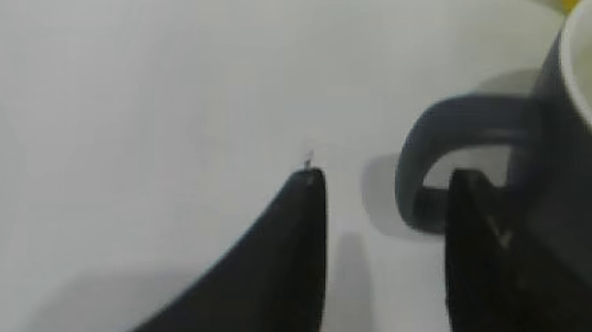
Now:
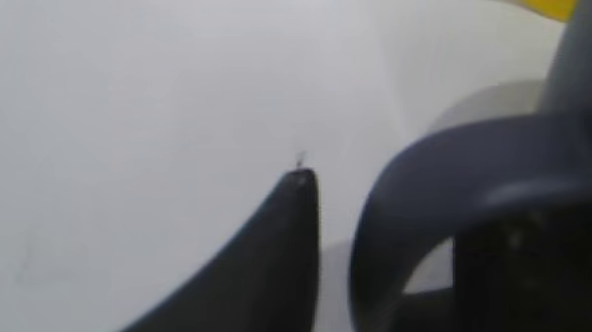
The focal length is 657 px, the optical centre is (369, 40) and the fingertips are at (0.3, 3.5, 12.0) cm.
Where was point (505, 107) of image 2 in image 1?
[513, 88]
